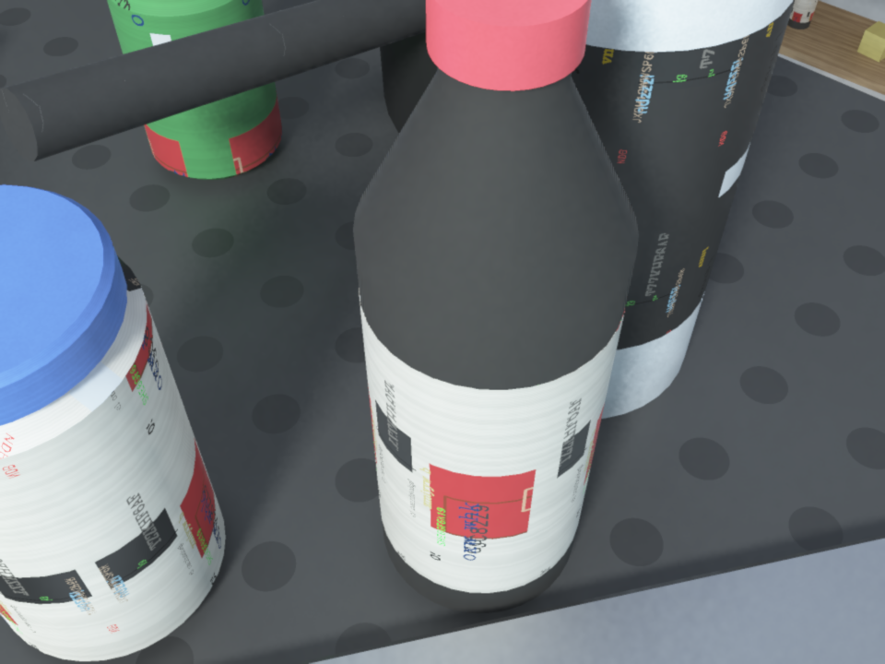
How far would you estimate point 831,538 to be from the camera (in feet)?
1.051

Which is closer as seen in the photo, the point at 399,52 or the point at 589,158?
the point at 589,158

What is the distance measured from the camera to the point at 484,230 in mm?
189

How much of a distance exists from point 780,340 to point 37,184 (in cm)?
32.7

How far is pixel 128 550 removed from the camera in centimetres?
25.3

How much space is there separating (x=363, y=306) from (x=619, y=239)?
0.200 ft

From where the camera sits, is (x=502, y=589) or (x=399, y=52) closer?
(x=502, y=589)

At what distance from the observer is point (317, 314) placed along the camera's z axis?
1.259 ft

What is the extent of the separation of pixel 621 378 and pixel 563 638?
93 mm

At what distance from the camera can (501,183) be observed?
7.29 inches

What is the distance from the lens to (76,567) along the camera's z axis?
24.6cm

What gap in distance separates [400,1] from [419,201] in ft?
0.619

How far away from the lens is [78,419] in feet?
0.696

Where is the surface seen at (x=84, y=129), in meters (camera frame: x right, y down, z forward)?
(-0.105, -0.059, 0.282)

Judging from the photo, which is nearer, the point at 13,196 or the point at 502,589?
the point at 13,196

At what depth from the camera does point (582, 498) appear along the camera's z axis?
0.939 ft

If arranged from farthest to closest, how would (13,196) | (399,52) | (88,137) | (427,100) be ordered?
1. (399,52)
2. (88,137)
3. (13,196)
4. (427,100)

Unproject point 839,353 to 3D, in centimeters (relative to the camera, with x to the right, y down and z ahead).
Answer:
(15.3, 0.8, 37.1)

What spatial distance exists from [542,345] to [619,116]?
0.077m

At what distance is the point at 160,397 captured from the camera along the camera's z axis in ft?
0.793

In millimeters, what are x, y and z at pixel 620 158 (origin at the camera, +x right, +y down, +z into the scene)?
(48, -46, 258)

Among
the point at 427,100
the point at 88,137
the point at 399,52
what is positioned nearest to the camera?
the point at 427,100

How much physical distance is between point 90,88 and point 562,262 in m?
0.164
